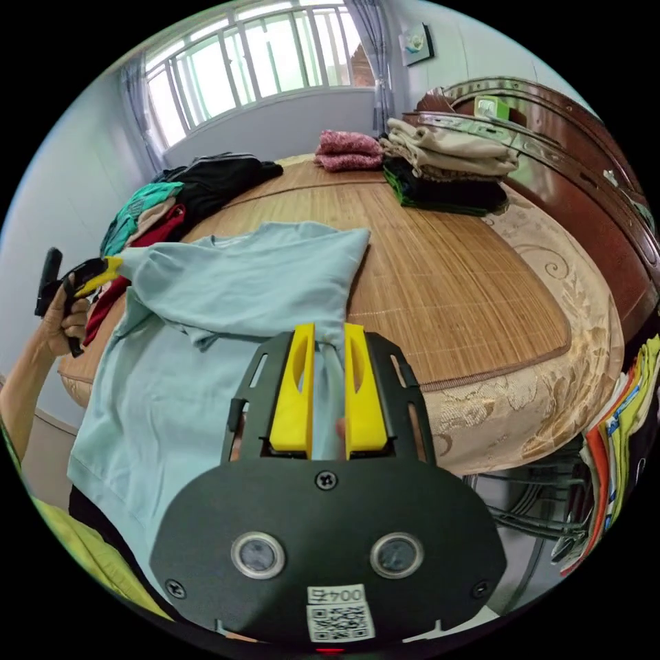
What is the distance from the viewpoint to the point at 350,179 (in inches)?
27.27

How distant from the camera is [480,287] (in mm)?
304

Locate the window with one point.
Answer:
(255, 62)

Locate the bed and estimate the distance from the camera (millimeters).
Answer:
[480, 275], 322 millimeters

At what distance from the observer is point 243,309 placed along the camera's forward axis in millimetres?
329

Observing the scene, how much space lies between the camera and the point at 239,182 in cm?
74.6

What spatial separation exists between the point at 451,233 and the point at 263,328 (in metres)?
0.514

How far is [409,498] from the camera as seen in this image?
0.128ft

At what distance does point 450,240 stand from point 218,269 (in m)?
0.589

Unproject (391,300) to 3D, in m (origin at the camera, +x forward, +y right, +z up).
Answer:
(0.310, 0.101, 0.057)

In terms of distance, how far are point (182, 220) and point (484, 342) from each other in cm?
109.5

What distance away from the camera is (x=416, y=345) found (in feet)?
0.856

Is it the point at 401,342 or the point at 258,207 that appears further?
the point at 258,207

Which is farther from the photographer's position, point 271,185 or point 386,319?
point 271,185

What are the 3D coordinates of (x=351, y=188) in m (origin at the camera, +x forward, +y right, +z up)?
(0.621, 0.080, 0.568)

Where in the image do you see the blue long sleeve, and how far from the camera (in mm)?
[226,295], 357 mm

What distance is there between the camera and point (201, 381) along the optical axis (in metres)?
0.265

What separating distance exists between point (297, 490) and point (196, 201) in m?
1.084

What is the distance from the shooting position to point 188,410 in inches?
9.55

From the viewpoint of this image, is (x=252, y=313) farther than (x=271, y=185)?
No

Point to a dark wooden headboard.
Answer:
[585, 159]
